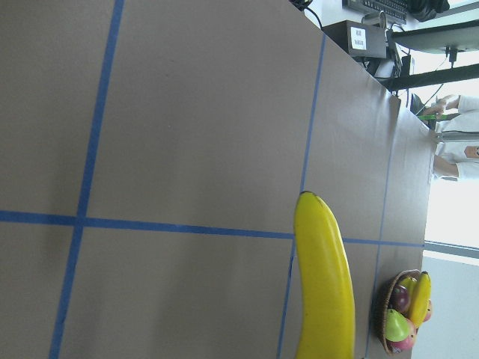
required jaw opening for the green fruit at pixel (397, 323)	5.9 centimeters
